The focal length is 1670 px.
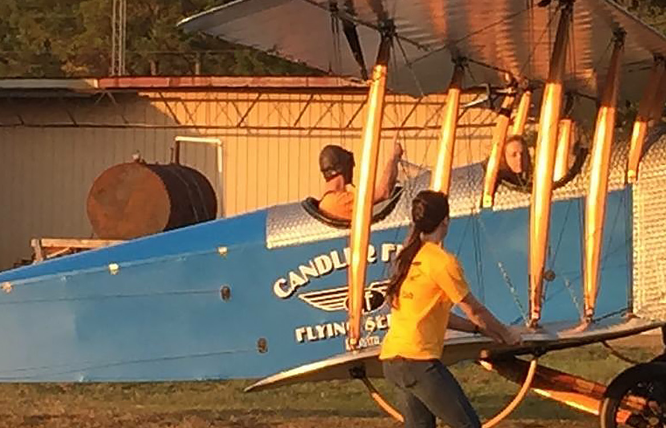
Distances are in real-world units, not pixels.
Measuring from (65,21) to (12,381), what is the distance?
4692cm

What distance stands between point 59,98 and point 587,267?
33.3m

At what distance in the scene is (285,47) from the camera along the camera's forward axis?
392 inches

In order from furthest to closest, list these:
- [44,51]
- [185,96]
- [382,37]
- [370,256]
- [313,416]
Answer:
[44,51], [185,96], [313,416], [370,256], [382,37]

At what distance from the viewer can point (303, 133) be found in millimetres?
39547

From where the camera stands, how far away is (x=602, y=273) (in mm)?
10126

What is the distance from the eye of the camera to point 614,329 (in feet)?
31.5

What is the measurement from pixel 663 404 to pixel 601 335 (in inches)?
24.1

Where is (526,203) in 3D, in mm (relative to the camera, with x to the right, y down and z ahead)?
(1187, -64, 10292)

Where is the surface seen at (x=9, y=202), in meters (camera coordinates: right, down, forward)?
(-8.15, -0.29, 42.16)

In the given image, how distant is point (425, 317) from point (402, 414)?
58 centimetres

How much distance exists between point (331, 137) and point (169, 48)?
42.3 feet

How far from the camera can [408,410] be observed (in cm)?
777

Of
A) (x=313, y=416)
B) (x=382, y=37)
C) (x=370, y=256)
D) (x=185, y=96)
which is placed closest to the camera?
(x=382, y=37)

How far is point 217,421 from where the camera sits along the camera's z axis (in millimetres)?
12302

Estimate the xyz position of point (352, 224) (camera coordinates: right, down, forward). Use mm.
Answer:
(108, 60, 9437)

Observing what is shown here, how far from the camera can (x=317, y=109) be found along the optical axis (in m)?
39.5

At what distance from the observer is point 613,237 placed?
10146 mm

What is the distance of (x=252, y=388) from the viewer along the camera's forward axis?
9.60 meters

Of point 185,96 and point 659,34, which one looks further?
point 185,96

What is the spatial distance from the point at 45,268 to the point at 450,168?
9.71ft

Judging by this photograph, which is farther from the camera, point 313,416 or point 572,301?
point 313,416
